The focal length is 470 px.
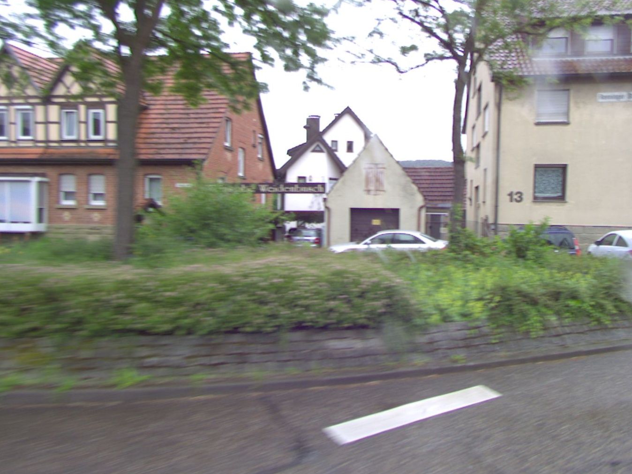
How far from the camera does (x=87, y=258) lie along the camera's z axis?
704 centimetres

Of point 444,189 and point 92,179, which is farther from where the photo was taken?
point 444,189

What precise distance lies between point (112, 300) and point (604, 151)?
17903 millimetres

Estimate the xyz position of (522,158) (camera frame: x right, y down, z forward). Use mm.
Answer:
(7960, -2907, 17204)

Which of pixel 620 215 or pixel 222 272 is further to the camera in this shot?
pixel 620 215

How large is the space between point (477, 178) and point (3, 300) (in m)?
21.8

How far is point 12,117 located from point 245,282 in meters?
22.9

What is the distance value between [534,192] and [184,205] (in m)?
13.3

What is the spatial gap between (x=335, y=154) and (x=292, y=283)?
32.4m

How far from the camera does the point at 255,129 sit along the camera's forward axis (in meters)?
26.2

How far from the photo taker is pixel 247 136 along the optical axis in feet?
82.5

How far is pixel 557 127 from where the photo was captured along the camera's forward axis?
16875 millimetres

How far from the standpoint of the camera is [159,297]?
438 centimetres

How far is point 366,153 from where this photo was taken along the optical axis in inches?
732

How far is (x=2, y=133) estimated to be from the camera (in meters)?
23.8

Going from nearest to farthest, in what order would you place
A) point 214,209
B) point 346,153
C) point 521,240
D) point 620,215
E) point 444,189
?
point 521,240 < point 214,209 < point 620,215 < point 444,189 < point 346,153

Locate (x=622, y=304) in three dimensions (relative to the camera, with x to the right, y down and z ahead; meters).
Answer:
(3.94, 0.84, 5.69)

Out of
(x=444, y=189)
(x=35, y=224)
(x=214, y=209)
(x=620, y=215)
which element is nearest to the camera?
(x=214, y=209)

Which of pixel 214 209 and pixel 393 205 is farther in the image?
pixel 393 205

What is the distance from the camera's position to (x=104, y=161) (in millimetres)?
20929

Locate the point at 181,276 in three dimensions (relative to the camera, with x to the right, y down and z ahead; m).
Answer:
(-1.26, 0.36, 4.55)

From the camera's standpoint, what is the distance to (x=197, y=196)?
413 inches

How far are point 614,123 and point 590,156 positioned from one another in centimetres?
145
